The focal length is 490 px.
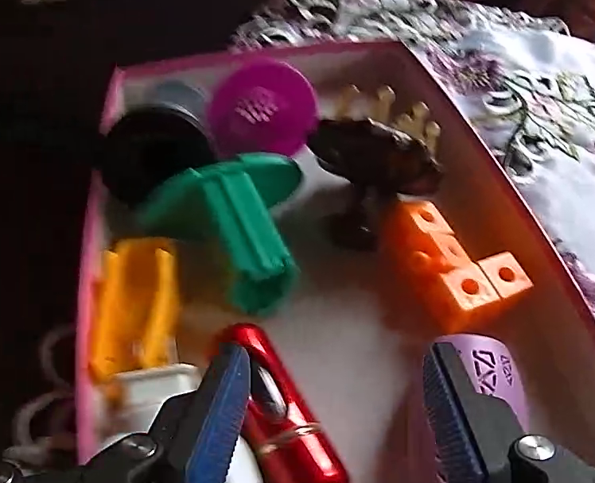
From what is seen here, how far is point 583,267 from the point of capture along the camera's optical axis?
220 mm

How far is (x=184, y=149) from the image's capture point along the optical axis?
216mm

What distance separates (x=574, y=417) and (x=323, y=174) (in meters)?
0.173

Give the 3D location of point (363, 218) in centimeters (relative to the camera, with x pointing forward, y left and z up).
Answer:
(21.5, -2.9, 1.0)

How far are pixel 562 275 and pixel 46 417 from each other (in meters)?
0.222

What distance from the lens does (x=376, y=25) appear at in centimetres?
37.7

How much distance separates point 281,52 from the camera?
296 millimetres

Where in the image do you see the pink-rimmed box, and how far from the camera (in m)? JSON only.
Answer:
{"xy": [569, 305], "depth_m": 0.178}

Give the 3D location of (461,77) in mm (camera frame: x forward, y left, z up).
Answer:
(343, -124, 125)

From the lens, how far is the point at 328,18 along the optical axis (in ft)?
1.230

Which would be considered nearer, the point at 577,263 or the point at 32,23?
the point at 577,263

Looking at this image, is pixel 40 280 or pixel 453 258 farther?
pixel 40 280

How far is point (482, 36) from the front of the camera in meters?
0.384

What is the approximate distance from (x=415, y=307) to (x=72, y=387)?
151 mm

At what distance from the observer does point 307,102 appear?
0.249 meters

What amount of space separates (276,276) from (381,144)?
0.069 metres

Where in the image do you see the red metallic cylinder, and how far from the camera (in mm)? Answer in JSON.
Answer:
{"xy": [291, 424], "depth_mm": 153}

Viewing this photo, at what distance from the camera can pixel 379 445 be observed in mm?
168

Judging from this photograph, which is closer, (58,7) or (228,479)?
(228,479)
